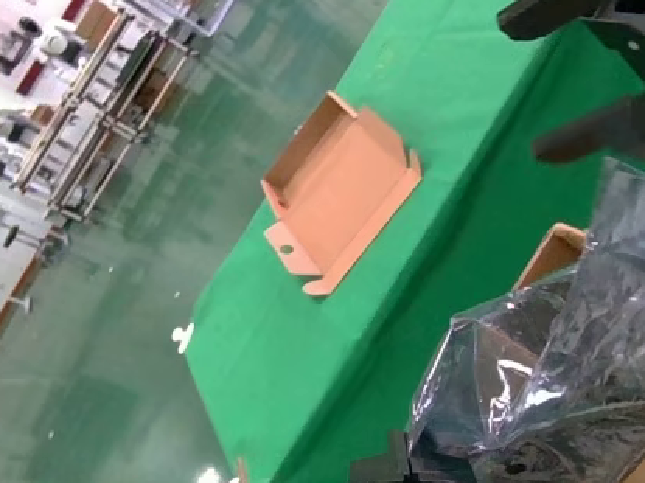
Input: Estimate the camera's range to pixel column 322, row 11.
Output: 465.1 cm
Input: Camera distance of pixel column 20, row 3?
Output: 744.7 cm
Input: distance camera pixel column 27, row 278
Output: 795.1 cm
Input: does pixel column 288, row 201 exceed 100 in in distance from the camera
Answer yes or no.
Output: no
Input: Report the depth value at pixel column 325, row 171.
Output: 112.6 cm
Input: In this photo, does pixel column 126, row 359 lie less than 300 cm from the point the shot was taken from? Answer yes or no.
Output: no
